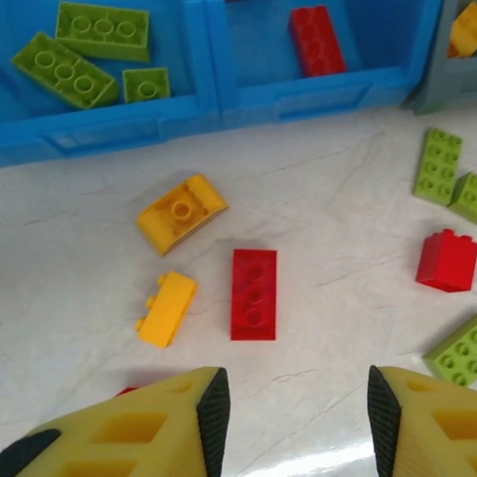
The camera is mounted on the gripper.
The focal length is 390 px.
> Suppose someone at the camera is told the red block at (447,260) is rightward of the red brick at (253,293). Were they told the truth?
yes
> If the arm swaps the places of the yellow brick at (167,308) and the green brick at (468,348), which way does the green brick at (468,348) travel in the image, right or left?
left
> Dragging the mouse pointer from the green brick at (468,348) to the yellow brick at (167,308) in this image, which way would it move, right or left?
left
> To push the red block at (447,260) off the farther of the photo's left and right edges, which side of it do I poke, left or right?
right
